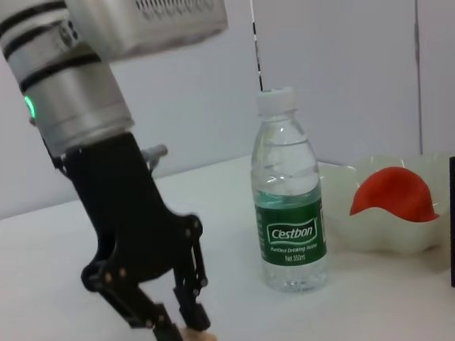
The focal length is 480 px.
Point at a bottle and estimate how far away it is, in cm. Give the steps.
Position in the image: (285, 177)
Opposite edges: (273, 90), (300, 290)
Apparent size = √((300 − 273)² + (290 − 90)²) = 202 px
Real size ≈ 17.5 cm
Distance from the camera = focal length × real size ÷ apparent size = 480 × 17.5 ÷ 202 = 41.6 cm
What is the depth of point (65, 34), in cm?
25.4
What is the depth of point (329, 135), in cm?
84.3
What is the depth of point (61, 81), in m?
0.26
